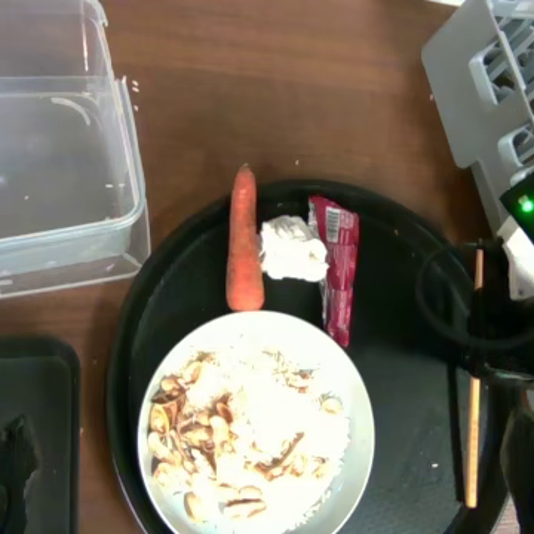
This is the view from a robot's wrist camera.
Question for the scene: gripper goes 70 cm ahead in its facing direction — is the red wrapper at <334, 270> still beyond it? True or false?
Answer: false
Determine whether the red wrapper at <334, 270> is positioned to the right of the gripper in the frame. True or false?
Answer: true
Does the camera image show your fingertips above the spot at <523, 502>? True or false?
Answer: true
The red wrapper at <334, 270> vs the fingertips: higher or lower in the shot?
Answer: higher
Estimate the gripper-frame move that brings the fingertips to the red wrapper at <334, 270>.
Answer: right 5.4 cm, then down 12.1 cm, then forward 31.9 cm
